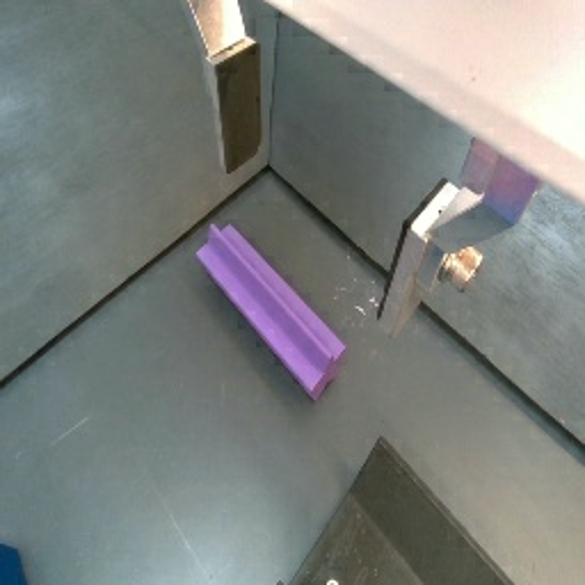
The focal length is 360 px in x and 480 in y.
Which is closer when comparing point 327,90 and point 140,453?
point 140,453

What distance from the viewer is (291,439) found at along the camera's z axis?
28.6cm

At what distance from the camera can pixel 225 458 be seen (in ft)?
0.916

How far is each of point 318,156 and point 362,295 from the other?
12.9 centimetres

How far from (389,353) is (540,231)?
0.143m

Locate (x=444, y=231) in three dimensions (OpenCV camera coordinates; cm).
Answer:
(4.8, -1.4, 10.7)

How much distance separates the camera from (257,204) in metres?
0.409

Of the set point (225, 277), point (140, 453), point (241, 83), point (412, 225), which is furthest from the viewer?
point (225, 277)

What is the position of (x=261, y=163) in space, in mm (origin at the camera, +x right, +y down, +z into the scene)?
(-28, -117, 423)

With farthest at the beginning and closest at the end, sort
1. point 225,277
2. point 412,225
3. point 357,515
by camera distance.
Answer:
1. point 225,277
2. point 357,515
3. point 412,225

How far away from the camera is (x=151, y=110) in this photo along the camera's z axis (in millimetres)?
353

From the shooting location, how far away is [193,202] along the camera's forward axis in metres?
0.381

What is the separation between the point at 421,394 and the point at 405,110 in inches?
7.97

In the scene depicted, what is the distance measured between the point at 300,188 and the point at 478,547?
11.73 inches

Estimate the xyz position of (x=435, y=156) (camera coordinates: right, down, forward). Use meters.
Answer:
(0.140, -0.097, 0.332)

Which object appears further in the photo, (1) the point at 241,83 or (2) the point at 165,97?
(2) the point at 165,97

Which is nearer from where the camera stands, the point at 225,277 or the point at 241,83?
the point at 241,83

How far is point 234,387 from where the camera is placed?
0.307 metres

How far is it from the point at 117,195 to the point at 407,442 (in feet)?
1.016

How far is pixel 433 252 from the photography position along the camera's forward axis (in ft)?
0.380

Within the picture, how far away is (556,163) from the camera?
5.7 cm

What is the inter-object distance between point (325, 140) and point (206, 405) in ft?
0.795

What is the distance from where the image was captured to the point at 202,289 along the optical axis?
1.164ft
